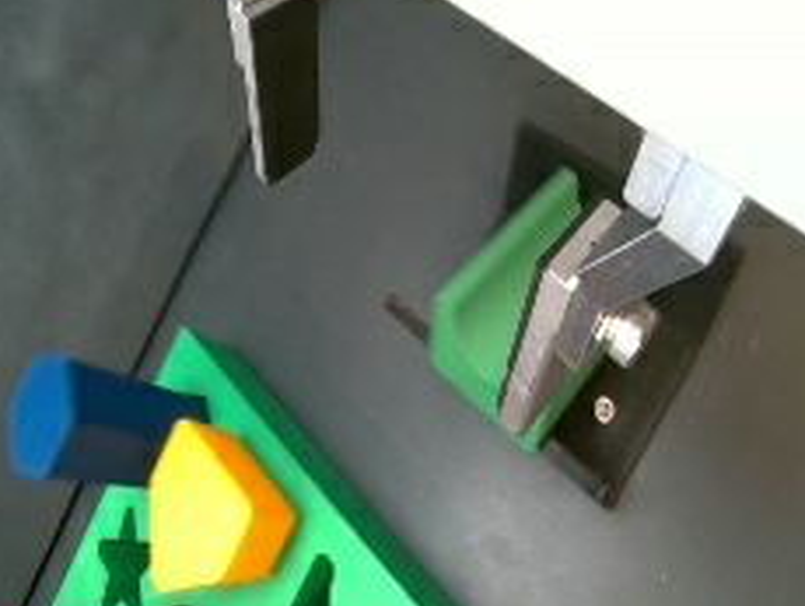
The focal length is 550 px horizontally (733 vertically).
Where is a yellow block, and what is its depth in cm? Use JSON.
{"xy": [215, 516], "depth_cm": 27.0}
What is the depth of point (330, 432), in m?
0.36
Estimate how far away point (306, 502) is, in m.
0.31
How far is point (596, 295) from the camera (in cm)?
10.2
